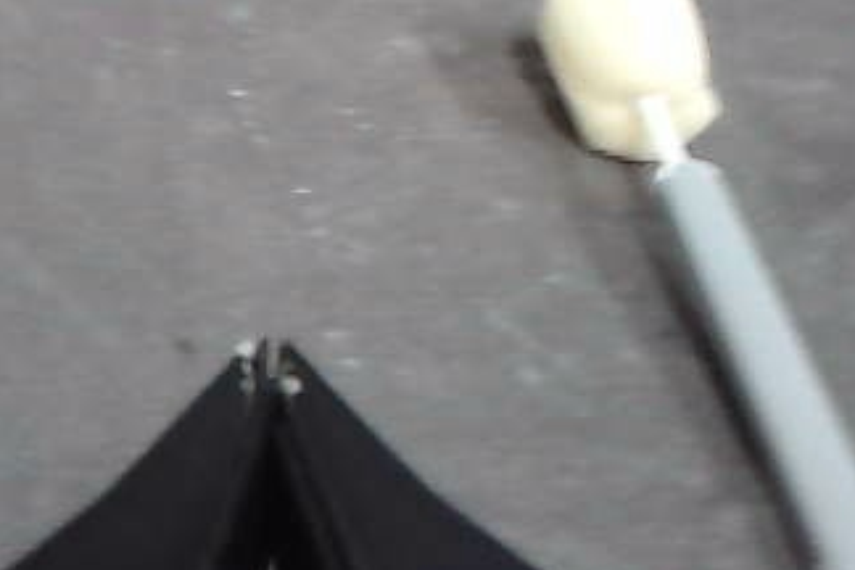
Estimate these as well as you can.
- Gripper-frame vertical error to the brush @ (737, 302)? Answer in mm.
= down by 86
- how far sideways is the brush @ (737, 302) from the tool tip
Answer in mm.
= right by 130
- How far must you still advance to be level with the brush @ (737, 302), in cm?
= 18.3
